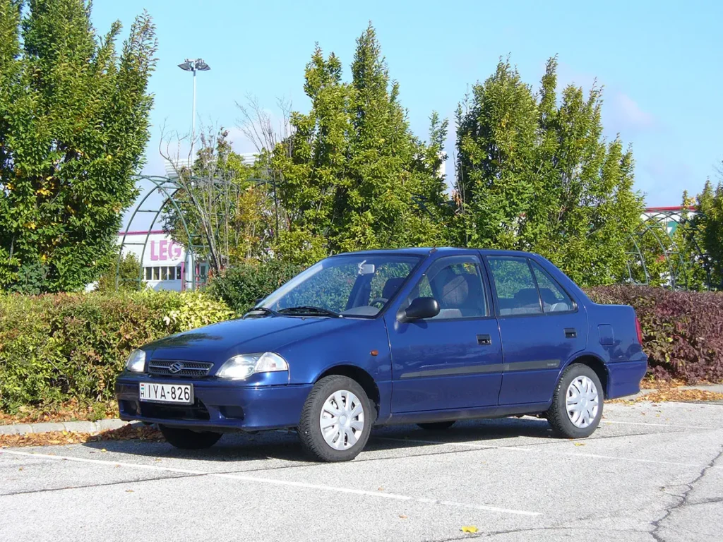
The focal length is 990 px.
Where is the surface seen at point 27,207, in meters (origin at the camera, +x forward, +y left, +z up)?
(14.75, 4.99, 0.94)

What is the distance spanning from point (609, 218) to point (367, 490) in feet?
52.9

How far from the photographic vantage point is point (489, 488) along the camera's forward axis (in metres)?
6.83

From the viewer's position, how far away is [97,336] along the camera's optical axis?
10258 millimetres

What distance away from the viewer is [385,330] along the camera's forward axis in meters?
8.11

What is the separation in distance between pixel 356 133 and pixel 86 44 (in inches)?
230

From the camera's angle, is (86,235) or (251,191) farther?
(251,191)

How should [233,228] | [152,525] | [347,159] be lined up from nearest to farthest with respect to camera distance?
[152,525] → [347,159] → [233,228]

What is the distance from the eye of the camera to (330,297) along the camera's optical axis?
28.7 ft

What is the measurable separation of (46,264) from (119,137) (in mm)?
2364

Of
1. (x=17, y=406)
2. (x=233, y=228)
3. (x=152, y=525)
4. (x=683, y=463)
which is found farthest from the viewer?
(x=233, y=228)

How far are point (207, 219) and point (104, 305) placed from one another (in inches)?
513

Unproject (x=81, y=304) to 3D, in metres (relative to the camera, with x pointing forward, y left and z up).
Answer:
(10.20, 2.89, -0.35)

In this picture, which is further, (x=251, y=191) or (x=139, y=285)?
(x=251, y=191)

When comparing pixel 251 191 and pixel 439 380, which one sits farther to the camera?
pixel 251 191

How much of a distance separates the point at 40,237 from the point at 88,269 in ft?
4.31

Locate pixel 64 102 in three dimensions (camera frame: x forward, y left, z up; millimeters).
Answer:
(15062, 4528, 2568)

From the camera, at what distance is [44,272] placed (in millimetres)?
15742

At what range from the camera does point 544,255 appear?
2041cm

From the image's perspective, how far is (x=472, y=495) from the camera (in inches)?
259

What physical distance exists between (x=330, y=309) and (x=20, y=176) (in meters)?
7.97

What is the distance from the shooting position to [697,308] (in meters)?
15.2

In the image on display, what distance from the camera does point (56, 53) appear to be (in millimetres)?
16297
